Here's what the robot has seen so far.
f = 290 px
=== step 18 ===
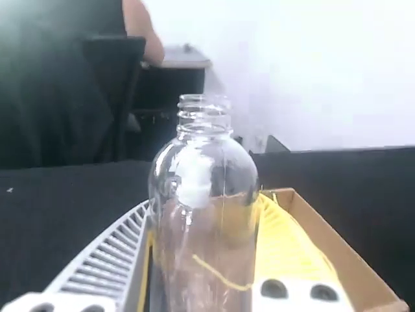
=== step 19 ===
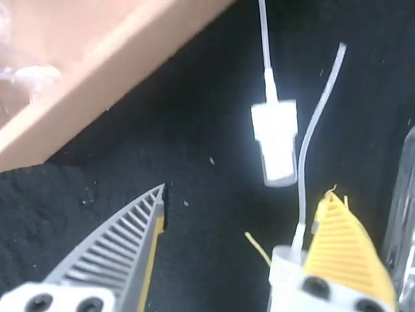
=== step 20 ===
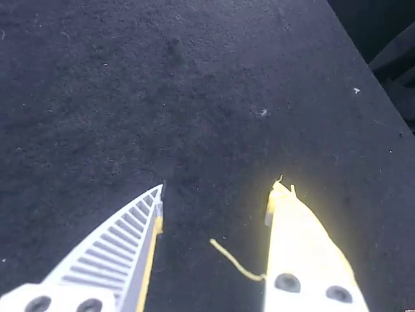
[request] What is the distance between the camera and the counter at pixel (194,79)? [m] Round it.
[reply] Approximately 0.21 m.
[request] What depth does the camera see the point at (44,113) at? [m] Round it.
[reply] The camera is 0.16 m from the point at (44,113).
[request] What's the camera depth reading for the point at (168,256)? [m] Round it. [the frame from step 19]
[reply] I'd say 0.18 m.
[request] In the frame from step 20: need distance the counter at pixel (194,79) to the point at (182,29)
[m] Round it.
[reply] ~0.04 m
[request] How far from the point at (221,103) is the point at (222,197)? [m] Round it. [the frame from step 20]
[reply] I get 0.07 m.
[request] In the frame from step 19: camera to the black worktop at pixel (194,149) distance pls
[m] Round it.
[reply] About 0.18 m from the camera.
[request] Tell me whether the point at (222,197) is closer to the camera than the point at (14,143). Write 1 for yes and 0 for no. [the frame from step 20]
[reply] 0
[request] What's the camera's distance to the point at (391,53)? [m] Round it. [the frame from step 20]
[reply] Its depth is about 0.49 m.
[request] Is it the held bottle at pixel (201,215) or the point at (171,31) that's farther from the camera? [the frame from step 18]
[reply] That's the point at (171,31).
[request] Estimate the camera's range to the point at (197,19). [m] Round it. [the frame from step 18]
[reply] About 1.61 m from the camera.
